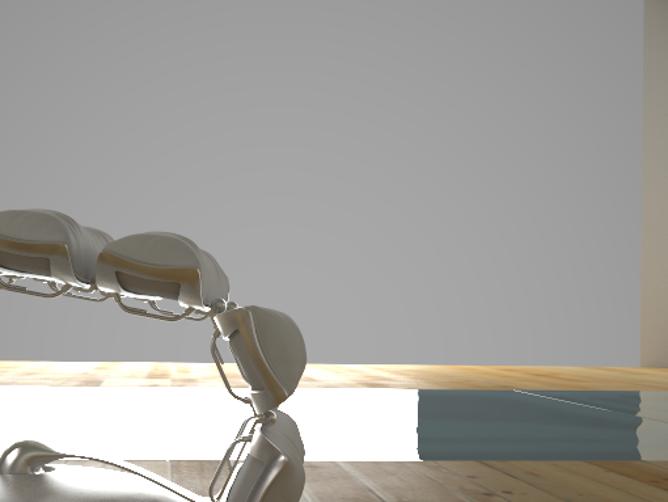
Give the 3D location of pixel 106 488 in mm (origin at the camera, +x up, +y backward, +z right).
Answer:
(-322, -1549, -308)

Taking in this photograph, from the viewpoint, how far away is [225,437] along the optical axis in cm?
276

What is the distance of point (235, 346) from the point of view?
4.63 feet

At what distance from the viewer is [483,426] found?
315 cm

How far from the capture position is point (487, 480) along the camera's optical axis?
6.85 ft

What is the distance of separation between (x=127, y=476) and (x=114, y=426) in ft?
4.39

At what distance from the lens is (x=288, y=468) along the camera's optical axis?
1.36 m

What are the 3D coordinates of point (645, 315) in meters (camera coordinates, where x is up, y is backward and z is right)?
(-0.43, -7.72, 2.04)

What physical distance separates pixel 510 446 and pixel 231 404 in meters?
1.37

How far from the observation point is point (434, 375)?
609 centimetres

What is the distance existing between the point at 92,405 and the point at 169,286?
7.82ft

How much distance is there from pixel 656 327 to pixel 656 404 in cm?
371

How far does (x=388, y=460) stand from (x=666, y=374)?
184 inches

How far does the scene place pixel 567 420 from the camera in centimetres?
342

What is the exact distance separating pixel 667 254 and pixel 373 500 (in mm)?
6308

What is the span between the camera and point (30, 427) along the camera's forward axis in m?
2.90

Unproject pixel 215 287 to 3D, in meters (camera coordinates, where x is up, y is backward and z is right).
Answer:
(-0.05, -1.63, -0.17)

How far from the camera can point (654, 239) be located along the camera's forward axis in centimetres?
776
